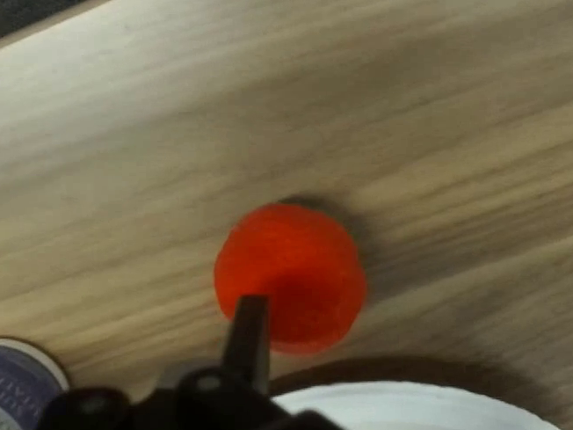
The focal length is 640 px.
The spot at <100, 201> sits 21.2 centimeters from the camera.
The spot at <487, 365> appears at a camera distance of 22.5 centimeters.
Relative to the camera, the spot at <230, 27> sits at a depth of 19.5 centimeters.
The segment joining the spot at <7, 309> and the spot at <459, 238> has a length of 15.4 centimeters.
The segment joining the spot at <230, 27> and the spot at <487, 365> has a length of 14.4 centimeters.
